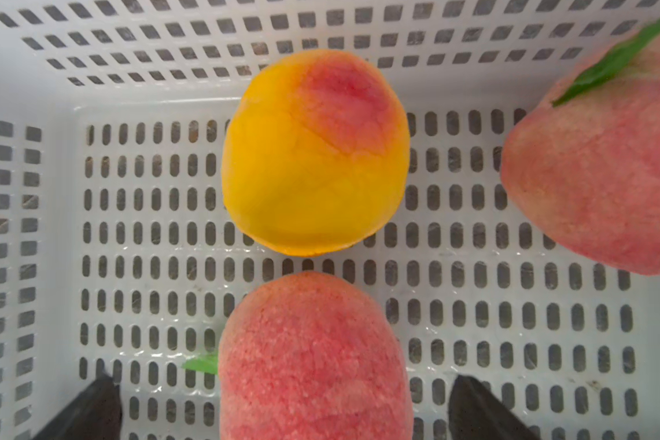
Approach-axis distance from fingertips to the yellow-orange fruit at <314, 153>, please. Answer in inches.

1.7

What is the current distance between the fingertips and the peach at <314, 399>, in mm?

24

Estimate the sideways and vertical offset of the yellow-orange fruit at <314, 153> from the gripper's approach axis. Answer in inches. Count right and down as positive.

0.4, -1.7

